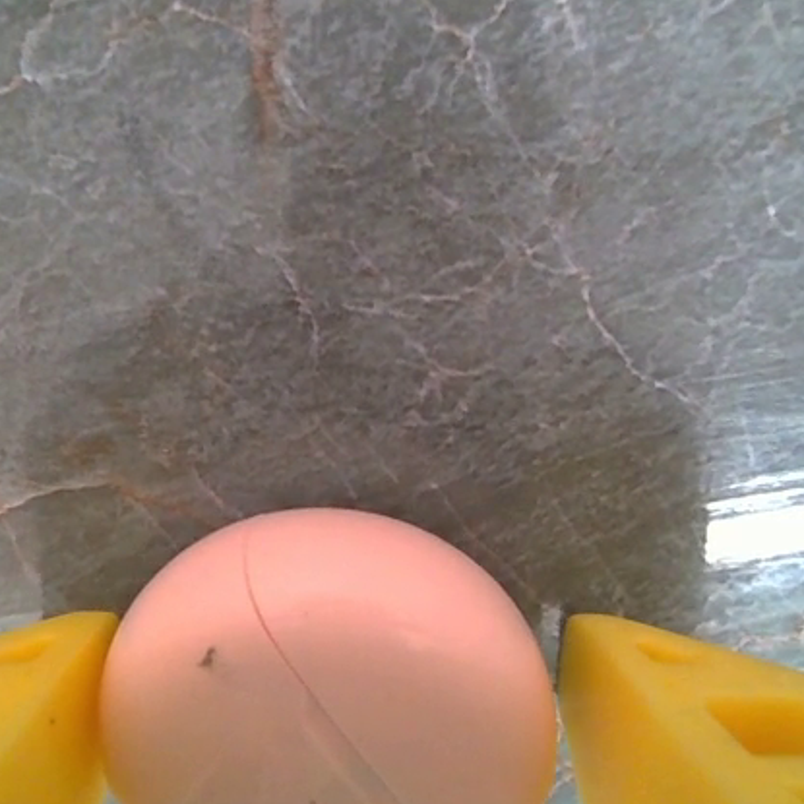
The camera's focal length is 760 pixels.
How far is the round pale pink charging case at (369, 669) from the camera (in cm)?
8.1
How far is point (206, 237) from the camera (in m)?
0.080
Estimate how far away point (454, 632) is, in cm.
7.7
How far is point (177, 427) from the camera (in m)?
0.087
